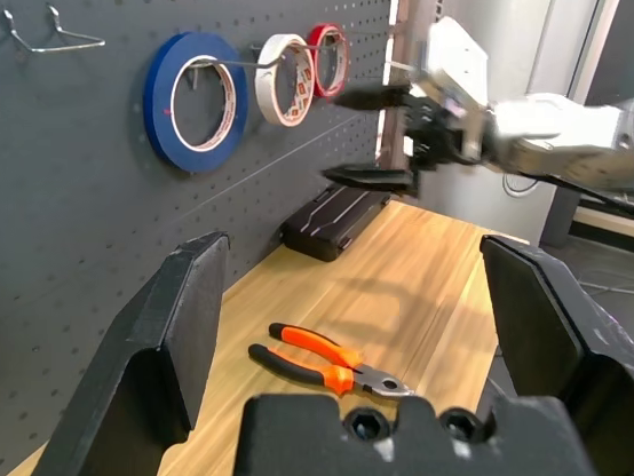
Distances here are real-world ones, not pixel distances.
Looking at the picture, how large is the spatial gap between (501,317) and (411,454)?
6.6 cm

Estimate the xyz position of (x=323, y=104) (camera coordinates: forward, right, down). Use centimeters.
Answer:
(59.1, 0.7, -17.8)

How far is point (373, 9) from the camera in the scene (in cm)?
64.3

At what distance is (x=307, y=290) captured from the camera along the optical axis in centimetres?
52.6

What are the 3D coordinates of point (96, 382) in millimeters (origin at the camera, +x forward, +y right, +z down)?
(72, -35, 23)

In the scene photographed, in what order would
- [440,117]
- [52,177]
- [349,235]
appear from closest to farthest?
[52,177], [440,117], [349,235]

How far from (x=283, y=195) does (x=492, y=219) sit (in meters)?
0.691

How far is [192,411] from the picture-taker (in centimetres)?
9.3

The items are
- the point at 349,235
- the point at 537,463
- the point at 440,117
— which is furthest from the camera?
the point at 349,235

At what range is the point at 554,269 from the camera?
97 millimetres

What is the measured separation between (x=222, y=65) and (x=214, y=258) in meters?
0.326

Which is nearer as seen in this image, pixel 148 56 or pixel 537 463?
pixel 537 463

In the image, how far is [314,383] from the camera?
407 millimetres

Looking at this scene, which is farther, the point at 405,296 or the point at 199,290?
the point at 405,296

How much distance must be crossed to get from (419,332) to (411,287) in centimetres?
7.6

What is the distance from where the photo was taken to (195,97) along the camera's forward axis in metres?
0.386

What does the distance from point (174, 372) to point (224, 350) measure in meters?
0.376

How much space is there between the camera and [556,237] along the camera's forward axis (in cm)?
169.7

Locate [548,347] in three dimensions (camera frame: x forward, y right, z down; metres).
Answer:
(0.088, 0.046, 0.022)

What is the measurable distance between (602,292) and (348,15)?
1.365 metres

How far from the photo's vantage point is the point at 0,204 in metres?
0.274

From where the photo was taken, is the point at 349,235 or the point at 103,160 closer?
the point at 103,160

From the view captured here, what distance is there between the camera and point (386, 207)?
2.305 feet
